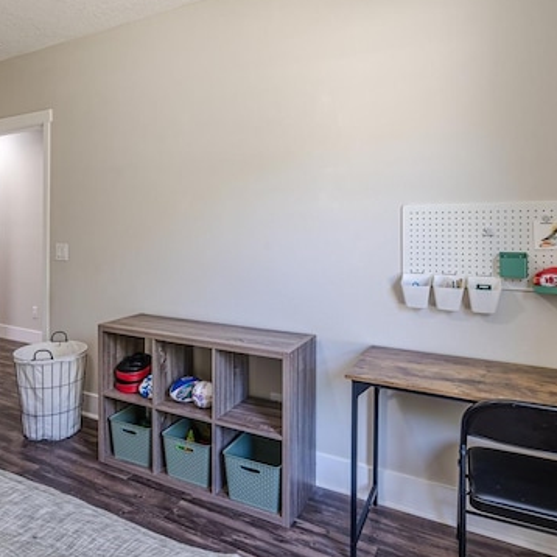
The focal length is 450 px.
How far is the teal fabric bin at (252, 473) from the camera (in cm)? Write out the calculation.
Edges: (252, 434), (252, 507)
Actual span ≈ 34.6 cm
Span in pixels = 507 - 434 = 73 px
Depth = focal length × actual span / span in pixels = 450 × 34.6 / 73 = 213.3 cm
